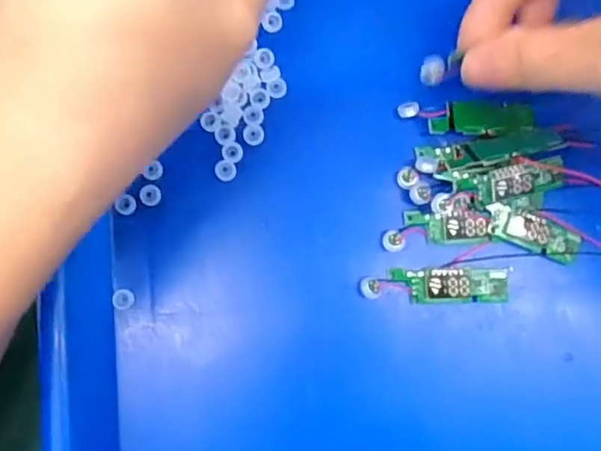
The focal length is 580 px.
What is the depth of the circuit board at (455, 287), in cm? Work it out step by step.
Endpoints: (388, 280), (508, 277)
Actual span ≈ 4.4 cm
Span in the image = √((508 − 388)² + (280 − 277)²) = 120 px
Distance from the camera = focal length × actual span / span in the image = 580 × 4.4 / 120 = 21.3 cm
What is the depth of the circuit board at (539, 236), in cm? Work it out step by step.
Endpoints: (485, 207), (581, 244)
Actual span ≈ 3.8 cm
Span in the image = √((581 − 485)² + (244 − 207)²) = 103 px
Distance from the camera = focal length × actual span / span in the image = 580 × 3.8 / 103 = 21.4 cm
